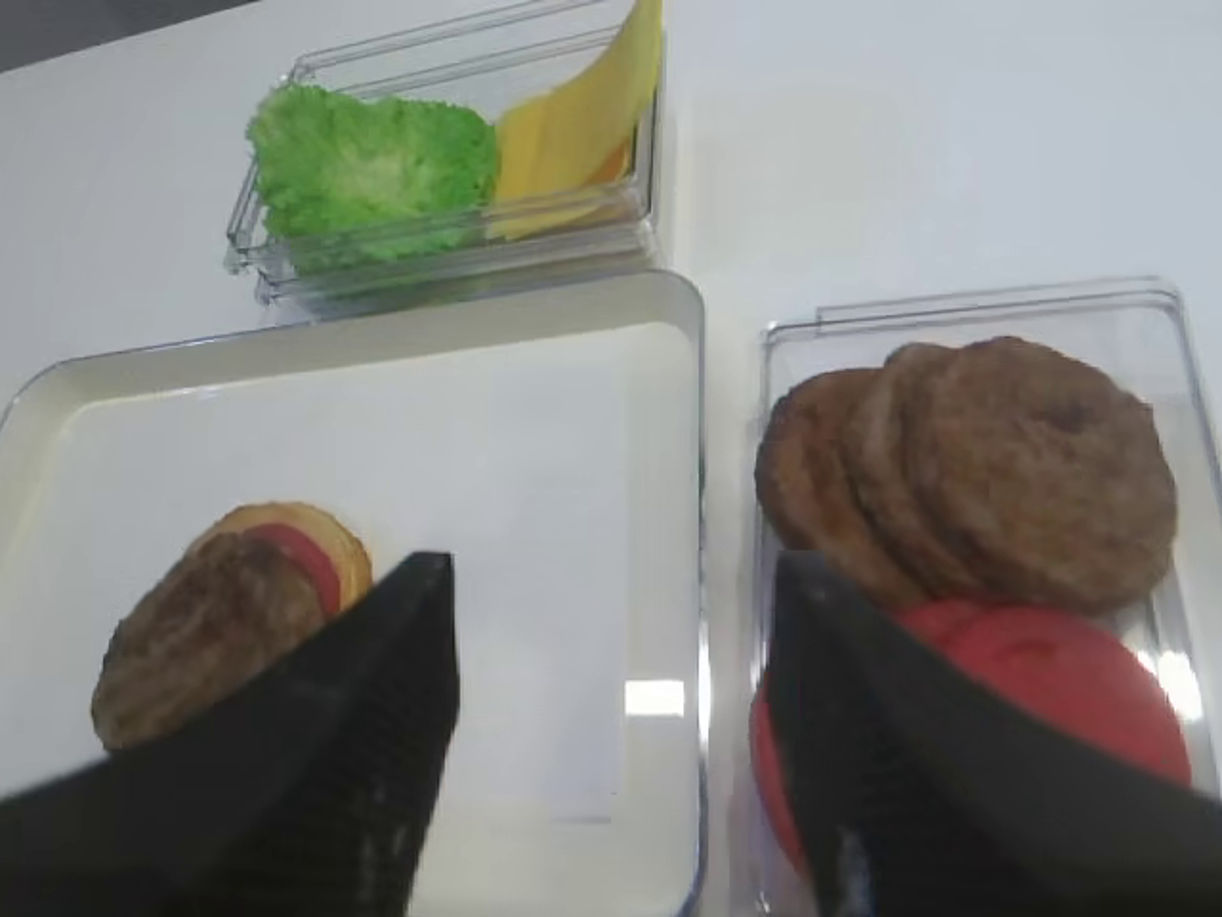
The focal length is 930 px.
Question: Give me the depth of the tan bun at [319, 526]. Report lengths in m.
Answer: Looks like 0.386 meters.

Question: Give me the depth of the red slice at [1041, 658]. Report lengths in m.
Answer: Looks like 0.274 meters.

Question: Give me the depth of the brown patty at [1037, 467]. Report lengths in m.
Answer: Looks like 0.287 meters.

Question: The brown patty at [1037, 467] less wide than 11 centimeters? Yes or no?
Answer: Yes.

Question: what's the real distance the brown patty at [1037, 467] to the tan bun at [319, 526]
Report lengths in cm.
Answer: Around 27.1 centimeters.

